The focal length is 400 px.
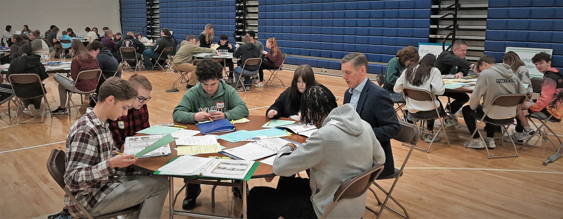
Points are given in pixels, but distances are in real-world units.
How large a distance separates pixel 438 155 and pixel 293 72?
7.33 metres

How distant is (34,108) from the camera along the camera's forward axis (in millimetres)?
6766

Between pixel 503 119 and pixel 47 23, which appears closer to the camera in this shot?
pixel 503 119

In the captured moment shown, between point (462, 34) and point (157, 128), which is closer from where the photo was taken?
point (157, 128)

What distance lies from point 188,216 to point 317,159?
158 centimetres

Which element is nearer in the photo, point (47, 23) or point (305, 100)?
point (305, 100)

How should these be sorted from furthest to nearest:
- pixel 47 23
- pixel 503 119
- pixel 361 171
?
pixel 47 23, pixel 503 119, pixel 361 171

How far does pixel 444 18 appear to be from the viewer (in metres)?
8.77

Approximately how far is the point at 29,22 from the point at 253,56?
13.1 metres

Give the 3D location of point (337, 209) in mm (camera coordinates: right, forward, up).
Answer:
(285, 2068, -511)

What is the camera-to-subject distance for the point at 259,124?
312 centimetres

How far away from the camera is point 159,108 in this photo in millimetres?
6961

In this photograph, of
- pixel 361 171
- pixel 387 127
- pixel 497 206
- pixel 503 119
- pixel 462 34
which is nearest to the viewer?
pixel 361 171

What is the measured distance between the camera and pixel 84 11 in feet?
61.8

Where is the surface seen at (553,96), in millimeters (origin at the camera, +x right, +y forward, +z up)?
(3065, 4555, 146)

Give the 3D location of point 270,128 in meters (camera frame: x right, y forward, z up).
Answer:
(-0.08, 2.99, -0.14)

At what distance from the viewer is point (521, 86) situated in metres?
4.50

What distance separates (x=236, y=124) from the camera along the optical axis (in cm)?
313

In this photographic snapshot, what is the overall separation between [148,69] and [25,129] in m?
6.51

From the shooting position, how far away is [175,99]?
775 cm

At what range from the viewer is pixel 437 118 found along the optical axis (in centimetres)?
470

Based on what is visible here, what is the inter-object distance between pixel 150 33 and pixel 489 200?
1761 centimetres

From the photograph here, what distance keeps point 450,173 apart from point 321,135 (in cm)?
260
